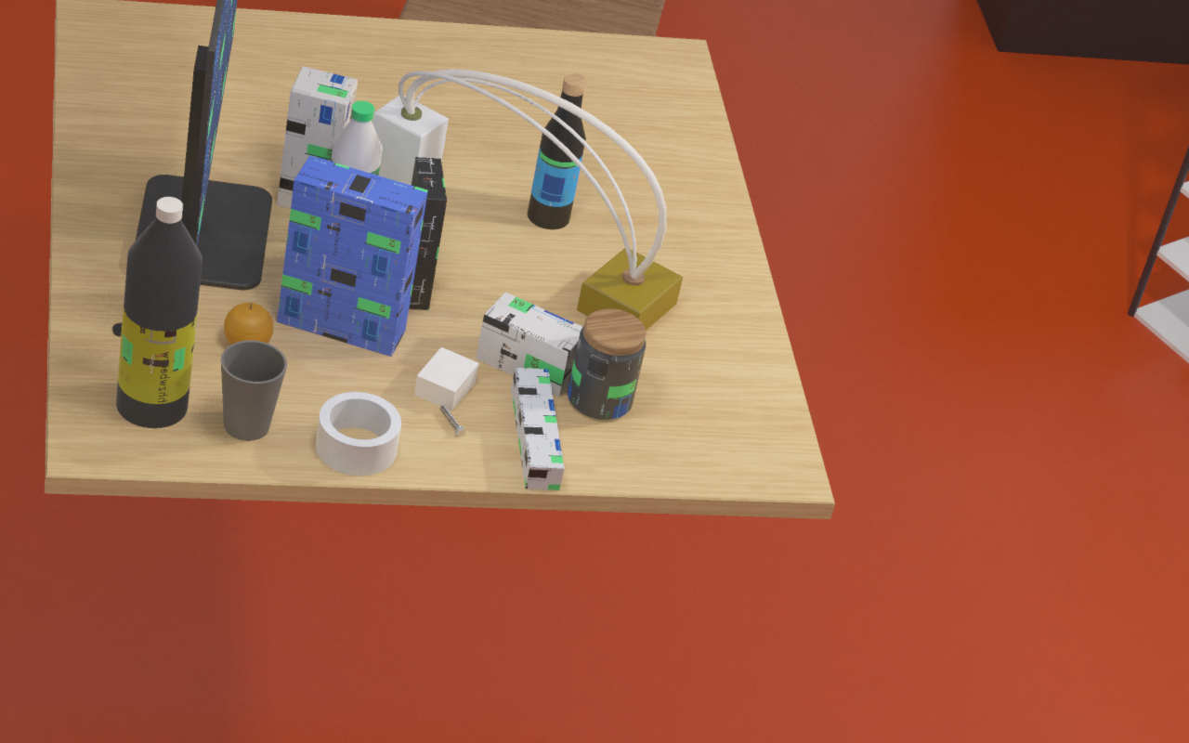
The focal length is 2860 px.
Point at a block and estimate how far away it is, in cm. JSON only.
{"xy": [446, 379], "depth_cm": 361.4}
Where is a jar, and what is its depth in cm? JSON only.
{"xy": [607, 364], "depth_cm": 358.9}
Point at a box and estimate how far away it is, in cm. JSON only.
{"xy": [537, 429], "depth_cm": 356.1}
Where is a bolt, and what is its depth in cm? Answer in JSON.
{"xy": [452, 422], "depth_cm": 358.9}
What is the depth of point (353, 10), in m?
5.826
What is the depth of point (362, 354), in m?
3.675
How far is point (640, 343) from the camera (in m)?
3.592
